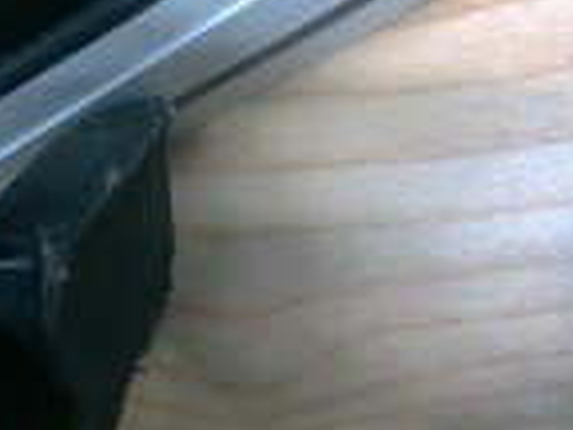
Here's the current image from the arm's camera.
distance camera to point <360, 240> ... 10.9 cm
point <169, 37> distance to camera ... 9.9 cm
3D distance between point <360, 240> and point <395, 85> ... 2.3 cm
Distance (point <169, 37>, point <443, 316>) ... 4.6 cm
point <352, 73> z-depth ... 11.9 cm
distance from camera to point <455, 280> ... 10.6 cm
estimated 3D distance, point <232, 276> to point <455, 280> ... 2.7 cm
